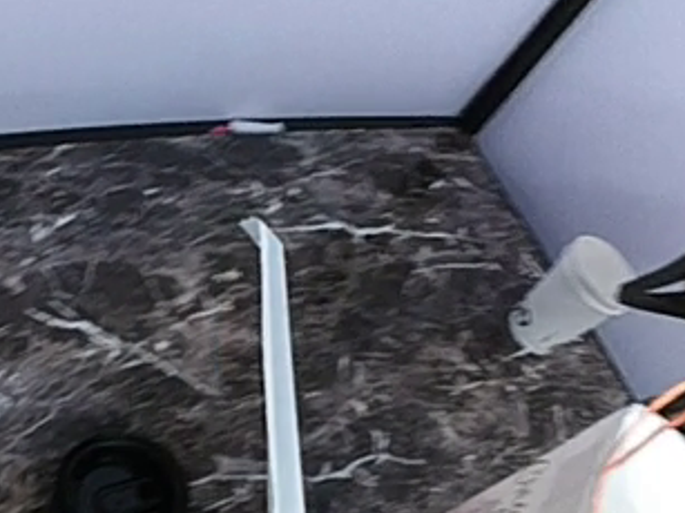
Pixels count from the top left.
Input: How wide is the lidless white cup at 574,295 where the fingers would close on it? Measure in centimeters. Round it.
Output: 7
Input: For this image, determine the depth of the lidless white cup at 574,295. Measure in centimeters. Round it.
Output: 74
